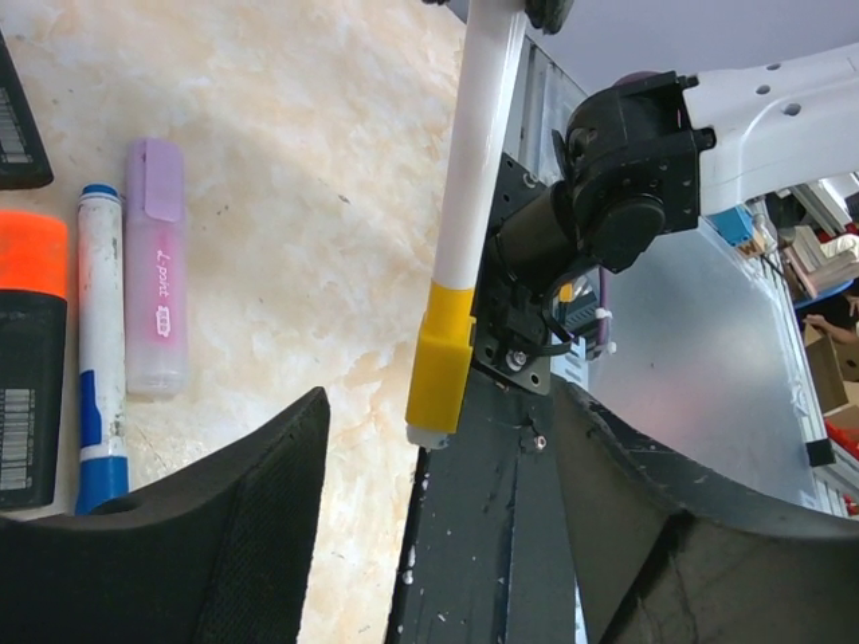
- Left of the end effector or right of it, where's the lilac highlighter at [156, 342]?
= left
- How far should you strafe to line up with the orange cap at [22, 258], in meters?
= left 0.150
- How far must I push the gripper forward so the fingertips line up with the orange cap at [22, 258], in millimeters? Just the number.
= 67
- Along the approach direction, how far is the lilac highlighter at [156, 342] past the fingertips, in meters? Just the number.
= 0.058
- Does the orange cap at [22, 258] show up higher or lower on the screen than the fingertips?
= higher
